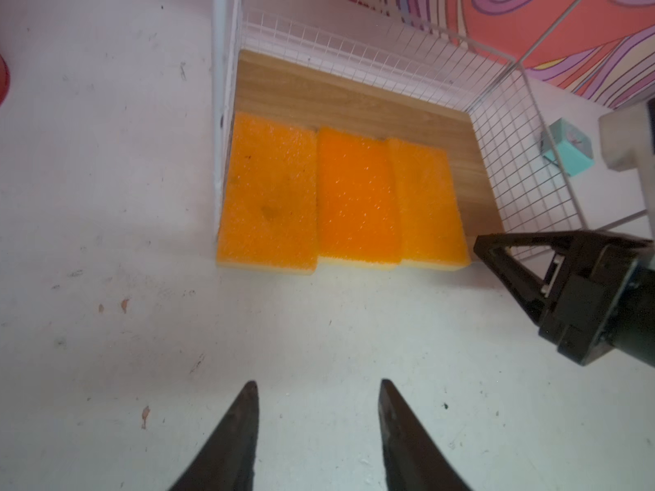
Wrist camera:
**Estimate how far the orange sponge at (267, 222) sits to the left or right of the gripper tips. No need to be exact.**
left by 3 cm

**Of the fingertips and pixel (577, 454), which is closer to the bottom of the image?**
pixel (577, 454)

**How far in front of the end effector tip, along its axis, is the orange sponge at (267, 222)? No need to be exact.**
approximately 12 cm

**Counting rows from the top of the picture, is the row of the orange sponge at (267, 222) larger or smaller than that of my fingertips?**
smaller

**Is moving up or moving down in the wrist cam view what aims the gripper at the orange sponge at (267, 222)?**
up

